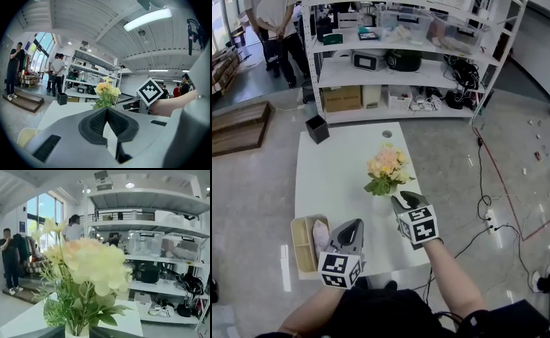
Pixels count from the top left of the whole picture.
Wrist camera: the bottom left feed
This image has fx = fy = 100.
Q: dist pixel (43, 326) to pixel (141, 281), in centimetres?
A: Around 135.7 cm
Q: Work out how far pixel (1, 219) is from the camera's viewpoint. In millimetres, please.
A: Around 2215 mm
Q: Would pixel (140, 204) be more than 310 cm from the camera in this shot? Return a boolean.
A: False
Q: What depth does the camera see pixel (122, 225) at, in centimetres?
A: Around 133.5 cm
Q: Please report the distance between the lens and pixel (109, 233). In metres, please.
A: Around 1.868 m
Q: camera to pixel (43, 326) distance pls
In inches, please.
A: Around 11.6 in
